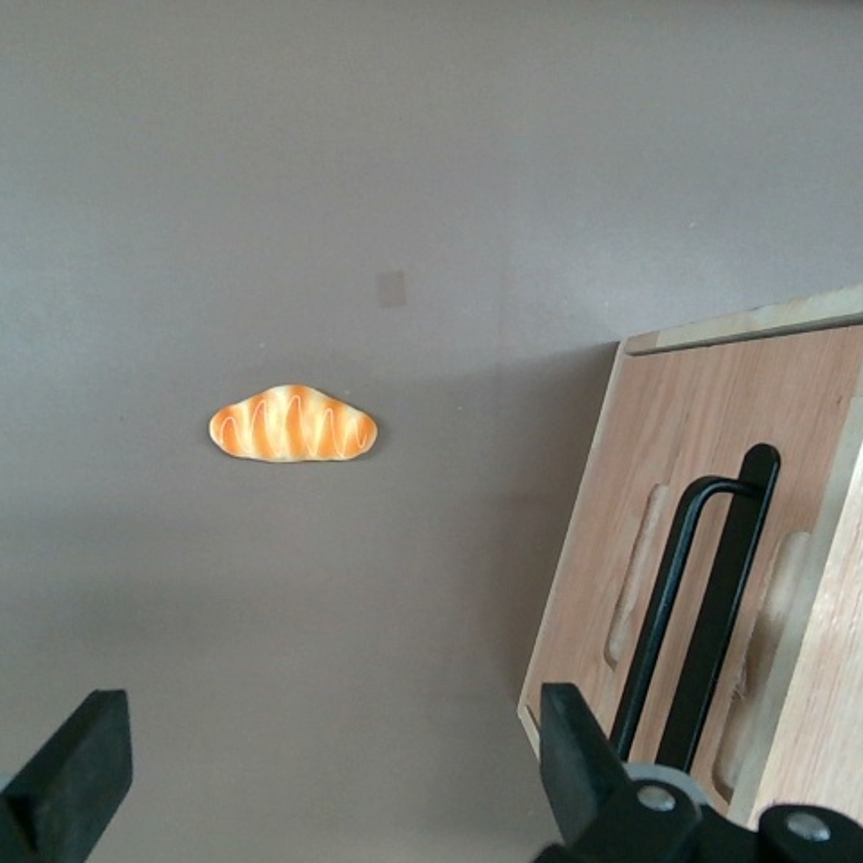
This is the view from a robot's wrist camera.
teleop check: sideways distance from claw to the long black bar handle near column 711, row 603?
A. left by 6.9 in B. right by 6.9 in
B.
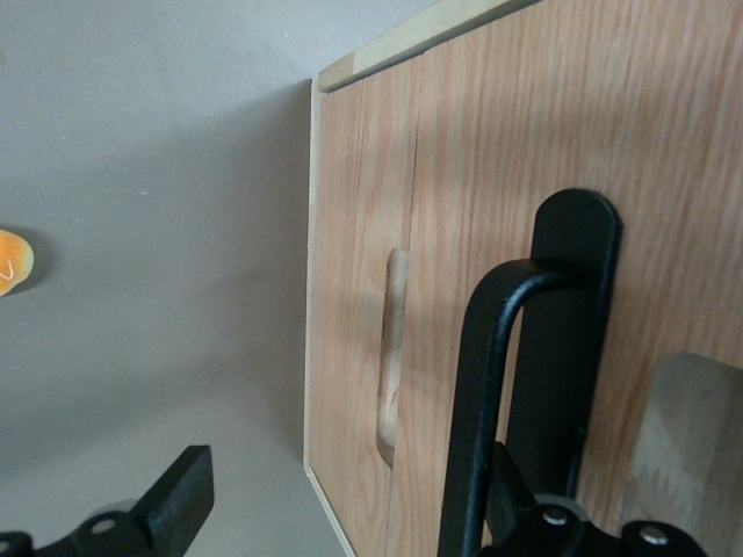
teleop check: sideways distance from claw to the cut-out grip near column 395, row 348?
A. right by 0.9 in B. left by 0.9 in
A.
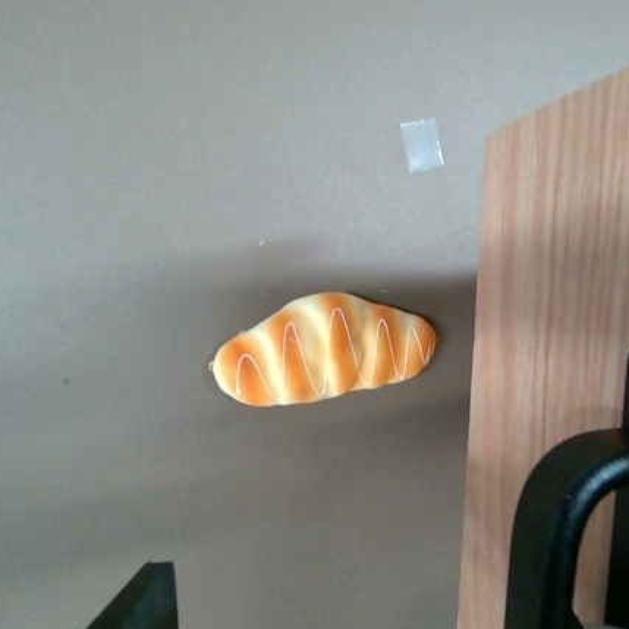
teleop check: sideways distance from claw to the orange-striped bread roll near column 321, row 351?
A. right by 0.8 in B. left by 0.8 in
B.
